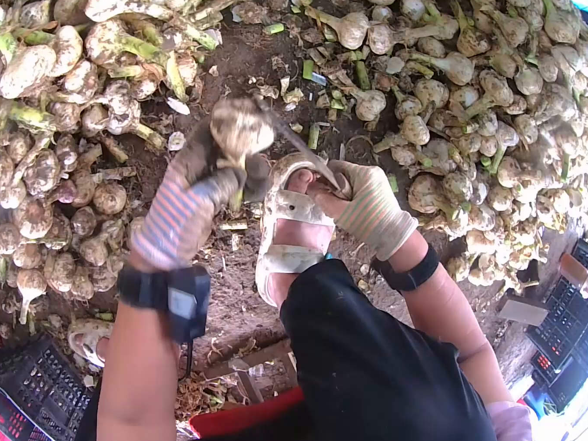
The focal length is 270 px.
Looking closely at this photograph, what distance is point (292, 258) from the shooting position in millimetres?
340

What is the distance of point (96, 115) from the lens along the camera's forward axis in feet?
0.818

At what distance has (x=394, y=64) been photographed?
1.113ft

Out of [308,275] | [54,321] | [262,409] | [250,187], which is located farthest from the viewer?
[54,321]

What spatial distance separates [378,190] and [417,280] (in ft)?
0.343

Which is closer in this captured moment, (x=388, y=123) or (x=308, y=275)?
(x=308, y=275)

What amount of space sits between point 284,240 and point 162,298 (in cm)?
18.7

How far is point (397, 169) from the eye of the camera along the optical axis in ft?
1.380

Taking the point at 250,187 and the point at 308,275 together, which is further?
the point at 308,275

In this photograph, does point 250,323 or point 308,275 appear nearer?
point 308,275

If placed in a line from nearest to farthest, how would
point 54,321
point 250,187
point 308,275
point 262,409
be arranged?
point 250,187, point 308,275, point 262,409, point 54,321

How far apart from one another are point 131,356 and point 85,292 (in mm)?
223

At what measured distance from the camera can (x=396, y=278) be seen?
285mm

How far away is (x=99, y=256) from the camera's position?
31.6cm

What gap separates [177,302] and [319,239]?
238 mm

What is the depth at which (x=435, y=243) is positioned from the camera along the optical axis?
502 mm

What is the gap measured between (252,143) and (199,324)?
0.502ft

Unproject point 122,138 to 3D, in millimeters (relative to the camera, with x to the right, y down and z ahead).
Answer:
(-256, -131, 334)

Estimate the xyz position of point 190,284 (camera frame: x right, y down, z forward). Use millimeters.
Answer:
(-80, 50, 193)

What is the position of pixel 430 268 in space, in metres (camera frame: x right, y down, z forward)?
(0.150, 0.049, 0.260)

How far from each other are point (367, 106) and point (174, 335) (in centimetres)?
36.4

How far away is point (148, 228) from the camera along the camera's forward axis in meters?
0.199

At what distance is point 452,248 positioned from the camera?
1.696 feet
